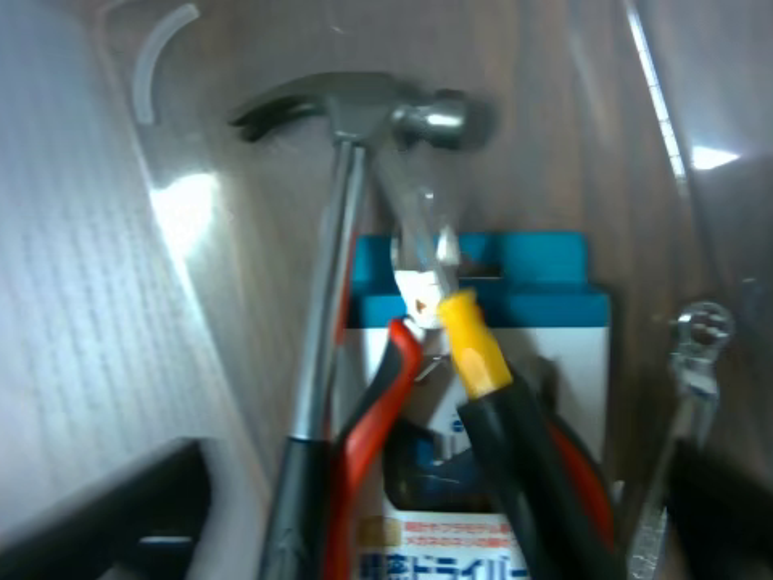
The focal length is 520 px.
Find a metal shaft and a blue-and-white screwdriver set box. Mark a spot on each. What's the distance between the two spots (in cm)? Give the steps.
Metal shaft: at (330, 276), depth ≈ 14.5 cm
Blue-and-white screwdriver set box: at (430, 532), depth ≈ 14.4 cm
Offset in the image plane ≈ 7.6 cm
Depth offset = 14.5 − 14.4 = 0.1 cm
Straight-line distance = √(offset in the image plane² + depth offset²) = √(7.6² + 0.1²) = 7.6 cm
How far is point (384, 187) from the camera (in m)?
0.154
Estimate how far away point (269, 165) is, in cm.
16.5
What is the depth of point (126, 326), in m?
0.171
